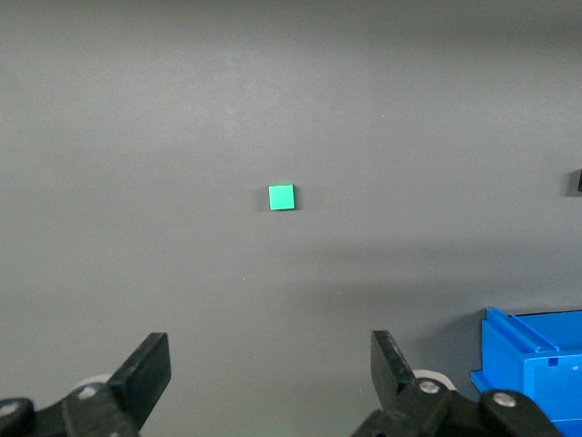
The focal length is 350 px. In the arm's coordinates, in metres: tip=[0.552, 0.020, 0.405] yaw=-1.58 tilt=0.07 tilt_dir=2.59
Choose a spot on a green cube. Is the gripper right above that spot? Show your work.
Green cube: pixel (282, 196)
Going straight down, the gripper lands at: (296, 224)
Error right in the picture ≈ -0.019 m
Error up in the picture ≈ 0.048 m
Picture right, in the arm's axes = (cos(yaw), sin(yaw)) = (cos(-1.58), sin(-1.58)) = (-0.009, -1.000)
Picture up, in the arm's axes = (-sin(yaw), cos(yaw)) = (1.000, -0.009)
Move = error right × picture right + error up × picture up = -0.019 × (-0.009, -1.000) + 0.048 × (1.000, -0.009) = (0.048, 0.019) m
New position = tip + move = (0.552, 0.020) + (0.048, 0.019) = (0.600, 0.039) m
Distance to move = √(0.048² + 0.019²) = 0.052 m
Lined up (within 0.02 m)? 0.052 ≥ 0.02, so no
